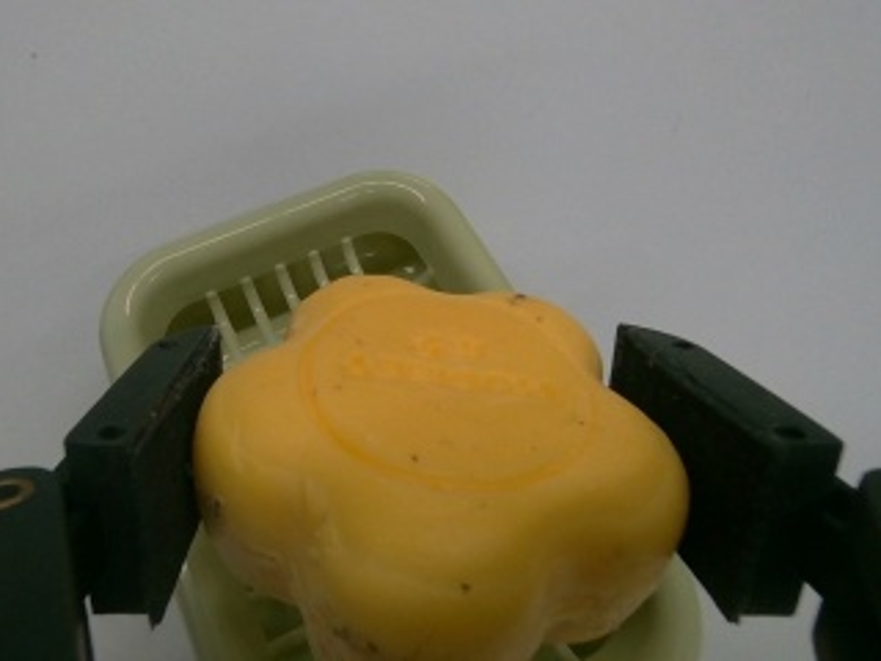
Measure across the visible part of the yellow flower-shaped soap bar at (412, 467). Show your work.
Actual size ≈ 5.9 cm
Endpoints: (196, 463), (683, 474)
Size in the image = √((683 - 196)² + (474 - 463)²) = 487 px
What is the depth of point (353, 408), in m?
0.07
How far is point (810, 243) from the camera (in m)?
0.17
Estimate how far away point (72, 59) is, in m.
0.20
